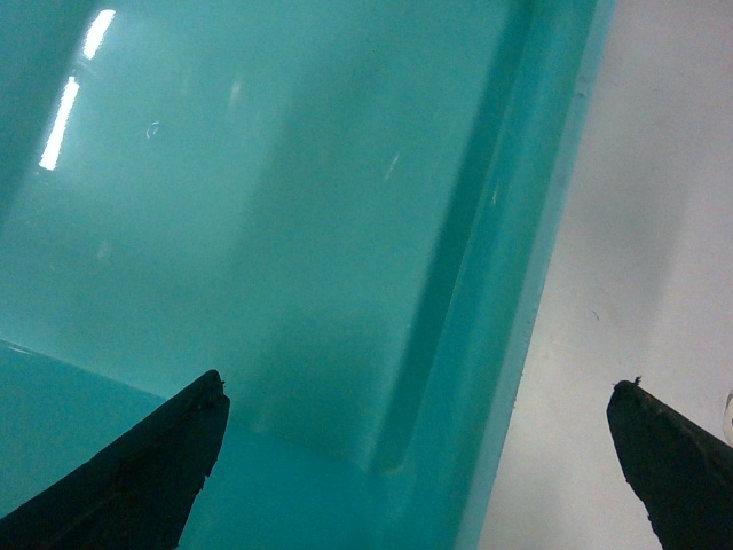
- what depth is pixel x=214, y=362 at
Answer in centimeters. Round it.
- Its depth is about 19cm.
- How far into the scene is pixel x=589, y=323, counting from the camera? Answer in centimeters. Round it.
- Pixel x=589, y=323 sits about 18cm away.
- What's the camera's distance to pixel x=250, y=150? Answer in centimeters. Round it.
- It's 20cm away.
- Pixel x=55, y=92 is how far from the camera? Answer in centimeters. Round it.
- Looks like 21cm.
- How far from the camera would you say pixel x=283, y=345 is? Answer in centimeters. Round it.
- 19cm or so.
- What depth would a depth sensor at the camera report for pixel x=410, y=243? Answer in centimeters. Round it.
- Approximately 19cm.
